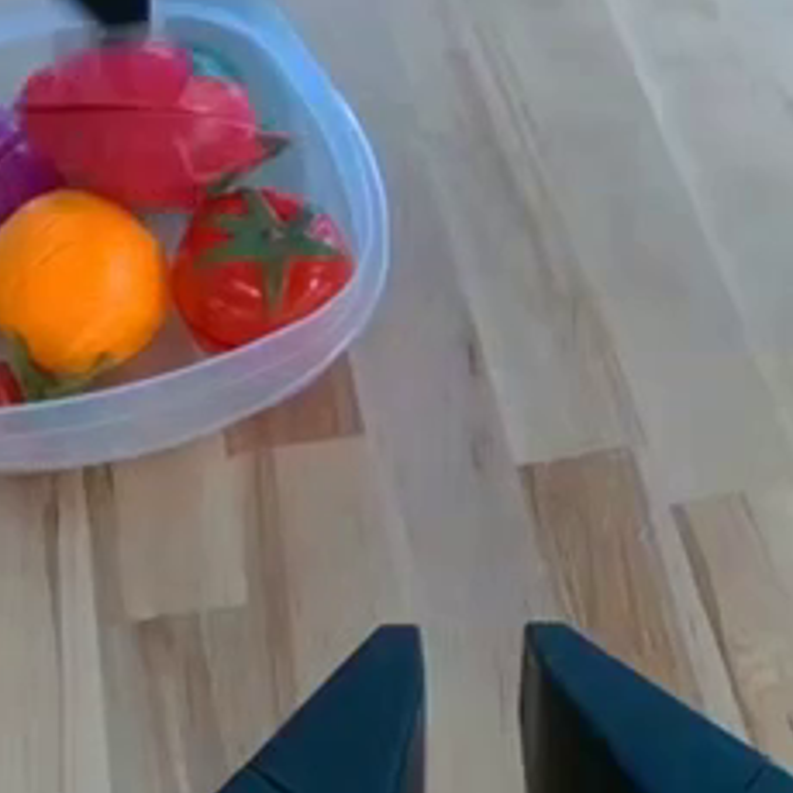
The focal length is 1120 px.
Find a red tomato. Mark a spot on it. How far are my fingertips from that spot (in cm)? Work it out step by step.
Where the fingertips would meet: at (485, 673), depth: about 10.9 cm
Red tomato: at (263, 256), depth: about 33.0 cm
Forward = object depth - fingertip depth = 33.0 - 10.9 = 22.1 cm
Right of the fingertips: about -4.4 cm
Down from the fingertips: about -8.5 cm
Distance = sqrt(forward^2 + right^2 + down^2) = sqrt(22.1^2 + (-4.4)^2 + (-8.5)^2) = 24.1 cm
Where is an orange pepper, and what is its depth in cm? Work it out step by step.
Pixel: (70, 270)
Edges: (10, 217), (139, 346)
Size in pixels = sqrt((139 - 10)^2 + (346 - 217)^2) = 182 px
True size: about 5.2 cm
Distance from the camera = focal length * true size / size in pixels = 1120 * 5.2 / 182 = 32.0 cm
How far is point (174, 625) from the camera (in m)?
0.330
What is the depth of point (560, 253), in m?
0.401
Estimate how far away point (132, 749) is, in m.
0.313
